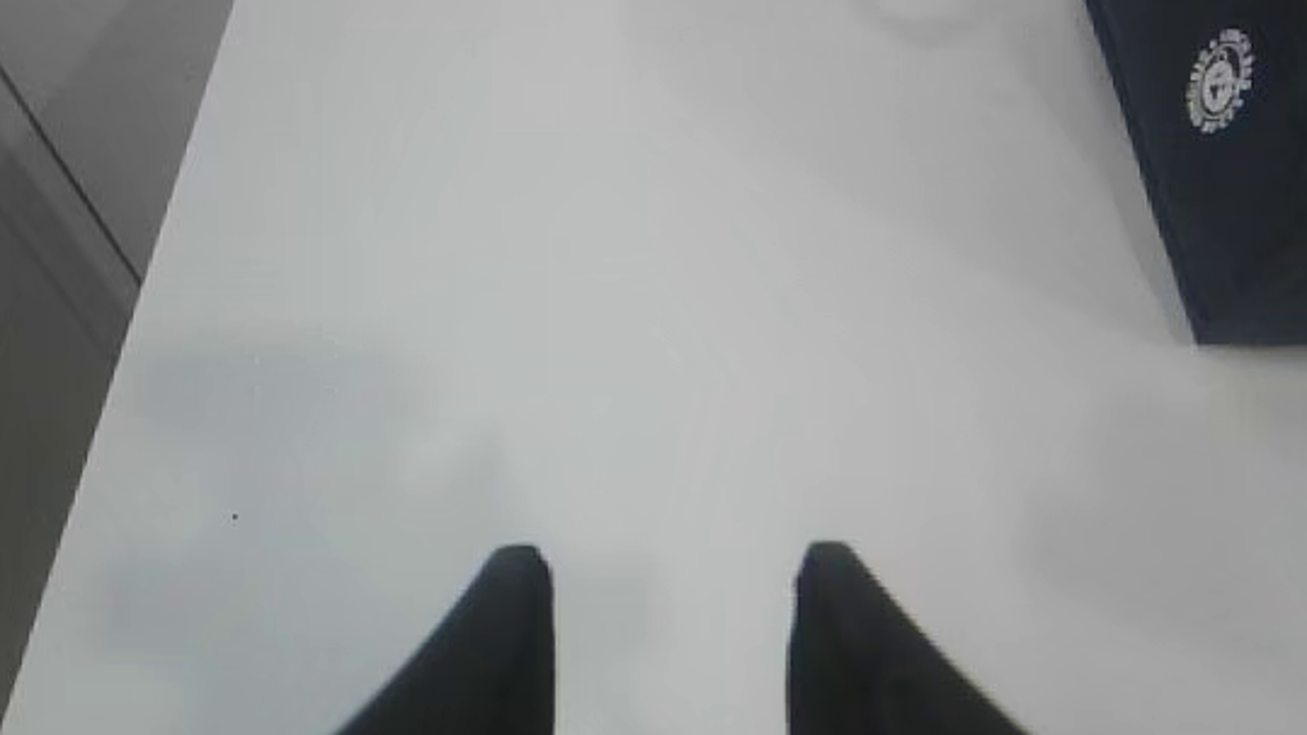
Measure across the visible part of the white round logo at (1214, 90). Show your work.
Real size ≈ 3.3 cm
Opposite edges: (1197, 127), (1244, 31)
Apparent size = √((1244 - 1197)² + (127 - 31)²) = 107 px
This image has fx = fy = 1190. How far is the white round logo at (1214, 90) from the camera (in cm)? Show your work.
Depth = focal length × real size / apparent size = 1190 × 3.3 / 107 = 36.7 cm
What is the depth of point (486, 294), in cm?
40.7
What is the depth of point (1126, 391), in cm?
36.6
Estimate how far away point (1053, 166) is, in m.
0.426
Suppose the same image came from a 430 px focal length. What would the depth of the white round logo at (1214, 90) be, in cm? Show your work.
Depth = focal length × real size / apparent size = 430 × 3.3 / 107 = 13.3 cm
